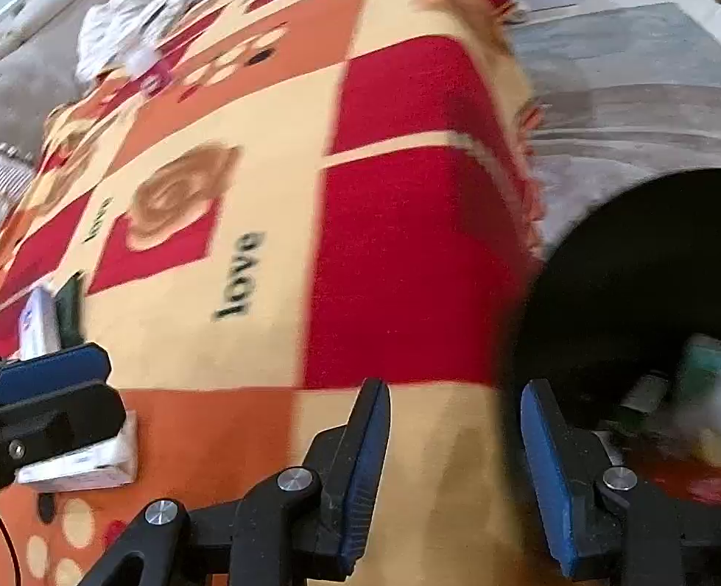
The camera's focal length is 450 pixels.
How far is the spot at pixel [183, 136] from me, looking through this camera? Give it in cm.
around 40.2 centimeters
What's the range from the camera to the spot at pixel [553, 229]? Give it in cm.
around 73.4 centimeters
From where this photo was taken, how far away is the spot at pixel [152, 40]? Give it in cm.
around 139.0 centimeters
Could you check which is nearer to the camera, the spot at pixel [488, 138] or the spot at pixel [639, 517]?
the spot at pixel [639, 517]
